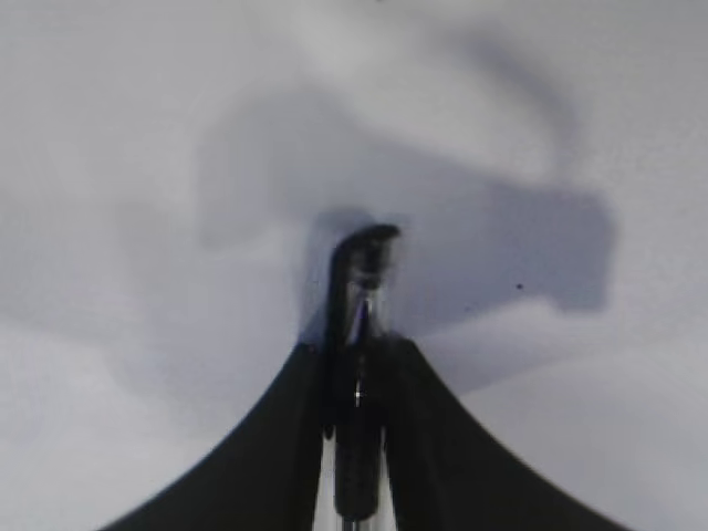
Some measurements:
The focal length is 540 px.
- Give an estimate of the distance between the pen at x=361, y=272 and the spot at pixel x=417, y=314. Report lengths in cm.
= 1.6
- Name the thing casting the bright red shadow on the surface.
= No shadow is red; they're greyish.
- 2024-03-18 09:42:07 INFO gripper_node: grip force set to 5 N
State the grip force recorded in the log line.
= 5 N
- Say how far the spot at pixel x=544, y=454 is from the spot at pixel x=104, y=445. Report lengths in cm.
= 10.3
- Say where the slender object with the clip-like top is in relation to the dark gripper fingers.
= It is between the two dark gripper fingers.
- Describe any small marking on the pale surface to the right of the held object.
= A tiny dark dot
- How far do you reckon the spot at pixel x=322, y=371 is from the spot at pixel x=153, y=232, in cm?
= 4.4
